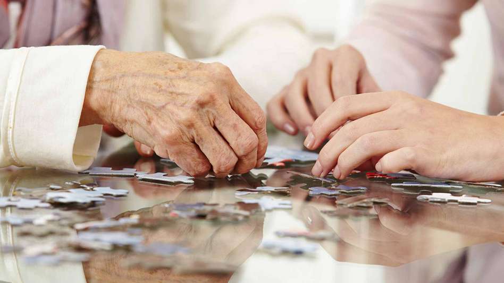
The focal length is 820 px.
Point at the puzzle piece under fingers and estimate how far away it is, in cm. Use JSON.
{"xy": [453, 199], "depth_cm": 50.8}
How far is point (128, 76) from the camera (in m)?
0.545
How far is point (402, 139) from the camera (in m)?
0.546
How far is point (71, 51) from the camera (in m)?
0.550
